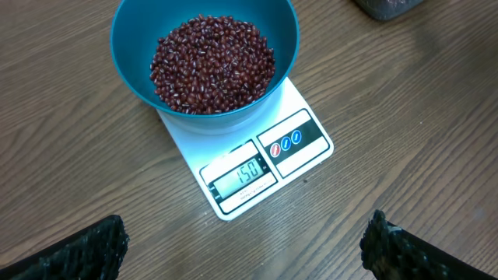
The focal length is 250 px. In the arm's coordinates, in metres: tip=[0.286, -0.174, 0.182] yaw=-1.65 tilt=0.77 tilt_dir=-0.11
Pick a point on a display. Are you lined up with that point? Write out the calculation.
Display: at (240, 175)
Going straight down, the gripper lands at: (242, 225)
Offset right in the image ≈ -0.004 m
Offset up in the image ≈ 0.052 m
Image right, in the arm's axes = (cos(yaw), sin(yaw)) = (cos(-1.65), sin(-1.65)) = (-0.079, -0.997)
Image up, in the arm's axes = (-sin(yaw), cos(yaw)) = (0.997, -0.079)
Move = offset right × image right + offset up × image up = -0.004 × (-0.079, -0.997) + 0.052 × (0.997, -0.079) = (0.052, 0.000) m
Goal = tip + move = (0.286, -0.174) + (0.052, 0.000) = (0.338, -0.174) m
Distance to move = √(0.052² + 0.000²) = 0.052 m
Lined up (within 0.02 m)? 0.052 ≥ 0.02, so no
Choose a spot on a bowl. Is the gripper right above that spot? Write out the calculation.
Bowl: at (128, 42)
Going straight down, the gripper lands at: (242, 225)
Offset right in the image ≈ -0.113 m
Offset up in the image ≈ 0.165 m
Image right, in the arm's axes = (cos(yaw), sin(yaw)) = (cos(-1.65), sin(-1.65)) = (-0.079, -0.997)
Image up, in the arm's axes = (-sin(yaw), cos(yaw)) = (0.997, -0.079)
Move = offset right × image right + offset up × image up = -0.113 × (-0.079, -0.997) + 0.165 × (0.997, -0.079) = (0.173, 0.100) m
Goal = tip + move = (0.286, -0.174) + (0.173, 0.100) = (0.459, -0.074) m
Distance to move = √(0.173² + 0.100²) = 0.200 m
Lined up (within 0.02 m)? 0.200 ≥ 0.02, so no
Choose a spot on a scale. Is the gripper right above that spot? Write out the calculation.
Scale: at (311, 156)
Going straight down, the gripper lands at: (242, 225)
Offset right in the image ≈ 0.075 m
Offset up in the image ≈ 0.074 m
Image right, in the arm's axes = (cos(yaw), sin(yaw)) = (cos(-1.65), sin(-1.65)) = (-0.079, -0.997)
Image up, in the arm's axes = (-sin(yaw), cos(yaw)) = (0.997, -0.079)
Move = offset right × image right + offset up × image up = 0.075 × (-0.079, -0.997) + 0.074 × (0.997, -0.079) = (0.068, -0.081) m
Goal = tip + move = (0.286, -0.174) + (0.068, -0.081) = (0.354, -0.255) m
Distance to move = √(0.068² + (-0.081)²) = 0.106 m
Lined up (within 0.02 m)? 0.106 ≥ 0.02, so no
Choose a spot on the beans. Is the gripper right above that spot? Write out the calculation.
Beans: at (212, 62)
Going straight down, the gripper lands at: (242, 225)
Offset right in the image ≈ -0.037 m
Offset up in the image ≈ 0.166 m
Image right, in the arm's axes = (cos(yaw), sin(yaw)) = (cos(-1.65), sin(-1.65)) = (-0.079, -0.997)
Image up, in the arm's axes = (-sin(yaw), cos(yaw)) = (0.997, -0.079)
Move = offset right × image right + offset up × image up = -0.037 × (-0.079, -0.997) + 0.166 × (0.997, -0.079) = (0.168, 0.024) m
Goal = tip + move = (0.286, -0.174) + (0.168, 0.024) = (0.454, -0.150) m
Distance to move = √(0.168² + 0.024²) = 0.170 m
Lined up (within 0.02 m)? 0.170 ≥ 0.02, so no
